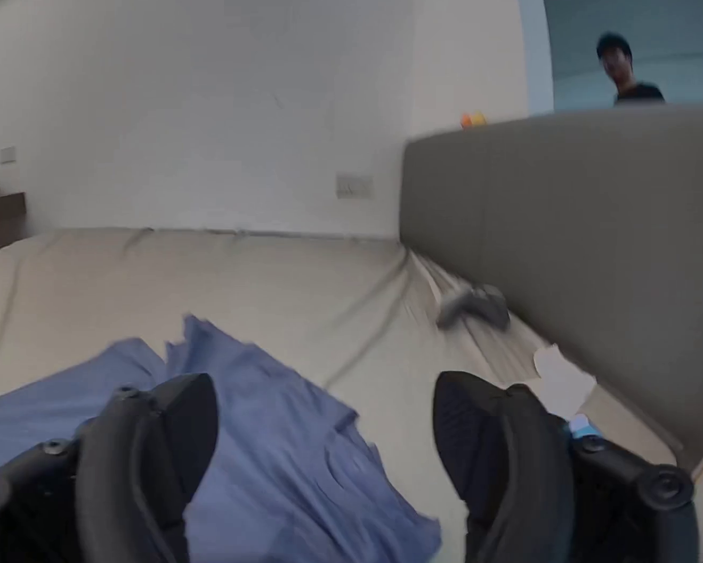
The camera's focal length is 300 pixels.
Question: Can you tell me which is farther away, the surface at (x=308, y=164) or the surface at (x=95, y=271)?
Answer: The surface at (x=308, y=164).

Question: If you measured from the camera, would the surface at (x=495, y=376) or the surface at (x=235, y=160) be closer?
Answer: The surface at (x=495, y=376).

Question: What distance is there between the surface at (x=124, y=22) and the surface at (x=495, y=376)? Measure in cm.
Answer: 206.7 centimeters.

Question: What is the distance between the camera and the surface at (x=169, y=59)? Measure in cm.
Answer: 100.2 centimeters.

